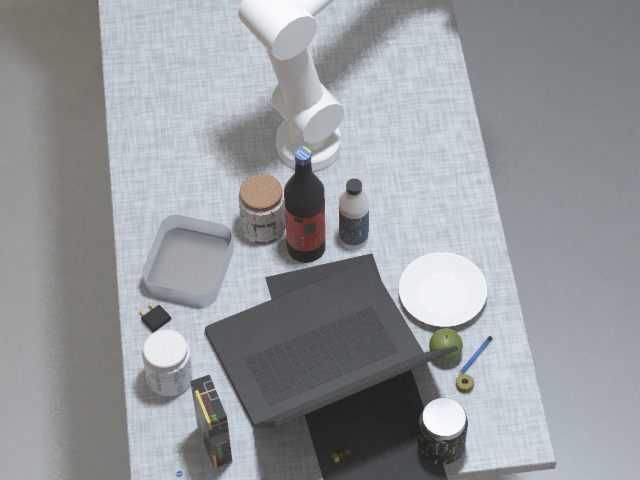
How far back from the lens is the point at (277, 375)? 3.11 metres
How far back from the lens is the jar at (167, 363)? 3.02 metres
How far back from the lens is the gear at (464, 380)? 3.11 metres
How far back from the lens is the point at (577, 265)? 4.17 metres
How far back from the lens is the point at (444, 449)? 2.96 metres
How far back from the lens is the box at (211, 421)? 2.88 metres
